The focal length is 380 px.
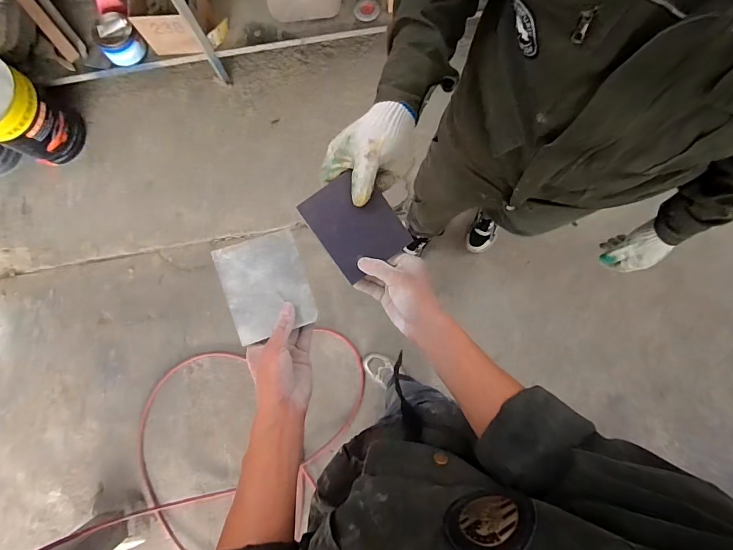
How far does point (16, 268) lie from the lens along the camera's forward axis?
153.9 centimetres

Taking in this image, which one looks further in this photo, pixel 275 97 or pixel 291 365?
pixel 275 97

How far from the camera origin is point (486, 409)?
43.0cm

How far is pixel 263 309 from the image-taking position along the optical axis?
458 mm

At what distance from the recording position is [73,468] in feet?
4.502

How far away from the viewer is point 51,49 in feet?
4.742

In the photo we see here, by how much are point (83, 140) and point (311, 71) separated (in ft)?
3.272

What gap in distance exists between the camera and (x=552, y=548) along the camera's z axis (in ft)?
0.791

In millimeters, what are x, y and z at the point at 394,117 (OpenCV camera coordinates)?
(32, -186, 457)

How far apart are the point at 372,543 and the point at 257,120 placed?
1611 mm

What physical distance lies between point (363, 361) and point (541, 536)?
3.893ft

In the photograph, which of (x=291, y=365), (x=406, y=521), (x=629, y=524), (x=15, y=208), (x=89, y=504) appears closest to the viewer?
(x=629, y=524)

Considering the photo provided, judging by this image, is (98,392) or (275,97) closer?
(98,392)

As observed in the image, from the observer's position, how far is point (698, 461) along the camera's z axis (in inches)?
52.42

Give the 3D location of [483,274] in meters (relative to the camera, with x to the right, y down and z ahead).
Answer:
(0.434, -0.002, 1.455)

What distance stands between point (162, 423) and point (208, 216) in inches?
32.05

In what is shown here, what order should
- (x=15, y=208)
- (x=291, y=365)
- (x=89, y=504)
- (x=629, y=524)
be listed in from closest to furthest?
(x=629, y=524) → (x=291, y=365) → (x=89, y=504) → (x=15, y=208)

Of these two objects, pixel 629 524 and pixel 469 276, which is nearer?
pixel 629 524

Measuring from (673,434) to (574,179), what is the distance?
132.4 centimetres

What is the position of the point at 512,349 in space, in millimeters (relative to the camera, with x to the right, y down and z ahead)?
(529, 273, 1418)

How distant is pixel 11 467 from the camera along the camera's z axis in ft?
4.618

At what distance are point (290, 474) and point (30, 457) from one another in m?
1.656

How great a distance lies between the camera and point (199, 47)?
4.650 feet
